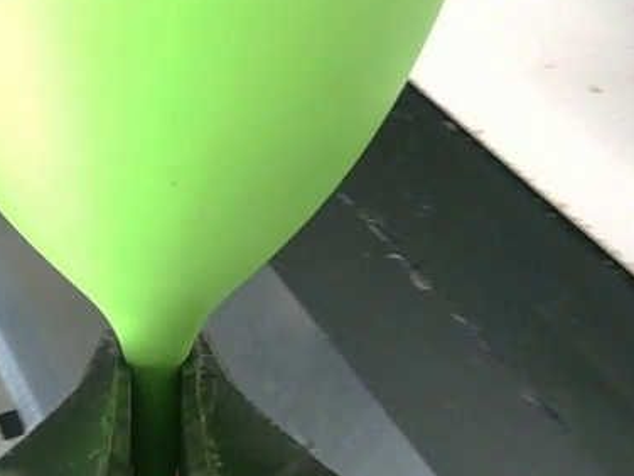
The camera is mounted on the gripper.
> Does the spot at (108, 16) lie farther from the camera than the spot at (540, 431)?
no
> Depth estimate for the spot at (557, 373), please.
around 12.2 inches
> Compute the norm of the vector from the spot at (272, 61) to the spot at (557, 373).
around 10.4 inches
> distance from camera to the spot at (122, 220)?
around 3.3 inches
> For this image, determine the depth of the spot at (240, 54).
around 2.9 inches
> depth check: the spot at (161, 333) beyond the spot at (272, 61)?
yes
